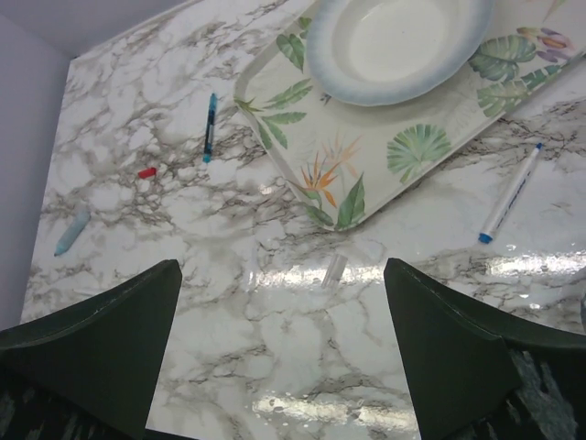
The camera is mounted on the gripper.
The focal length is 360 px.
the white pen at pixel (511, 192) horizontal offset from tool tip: right 8.8 in
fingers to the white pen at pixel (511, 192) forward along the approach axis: 6.6 in
